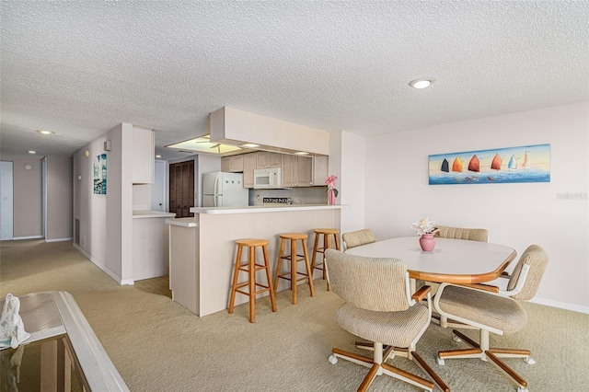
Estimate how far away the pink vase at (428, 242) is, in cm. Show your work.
Endpoints: (427, 233), (427, 251)
True size ≈ 15.0 cm
Size in pixels = 251 - 233 = 18 px
Focal length ≈ 290 px
Distance from the camera = focal length · true size / size in pixels = 290 · 15.0 / 18 = 241.7 cm
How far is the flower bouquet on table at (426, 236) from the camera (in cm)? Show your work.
Endpoints: (420, 219), (432, 251)
True size ≈ 28.0 cm
Size in pixels = √((432 - 420)² + (251 - 219)²) = 34 px
Distance from the camera = focal length · true size / size in pixels = 290 · 28.0 / 34 = 238.8 cm
